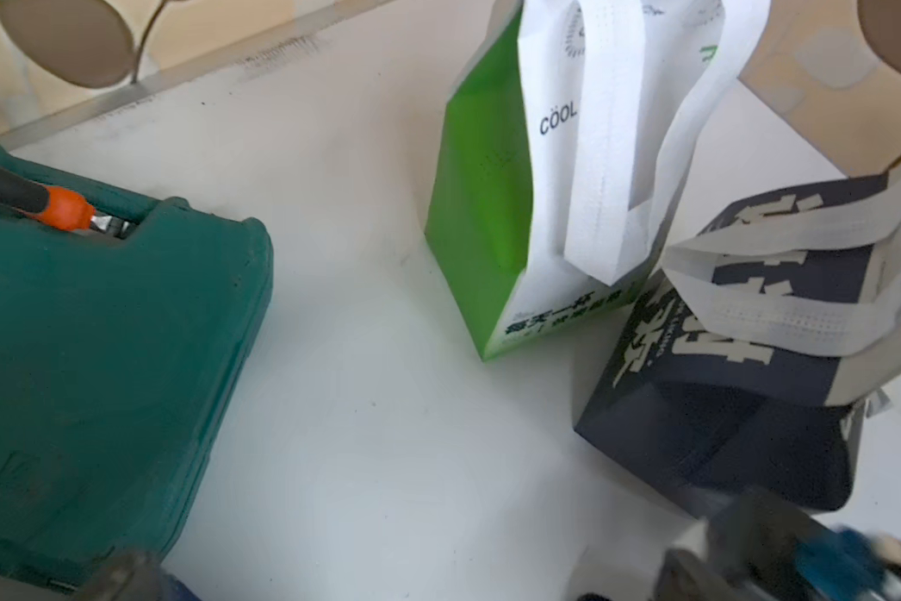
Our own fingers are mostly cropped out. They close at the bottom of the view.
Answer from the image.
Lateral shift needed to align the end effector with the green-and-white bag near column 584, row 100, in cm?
Right: 6.8 cm.
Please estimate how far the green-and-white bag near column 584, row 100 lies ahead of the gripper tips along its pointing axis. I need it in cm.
15.9 cm.
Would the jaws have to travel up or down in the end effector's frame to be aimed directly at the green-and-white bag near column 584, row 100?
Up.
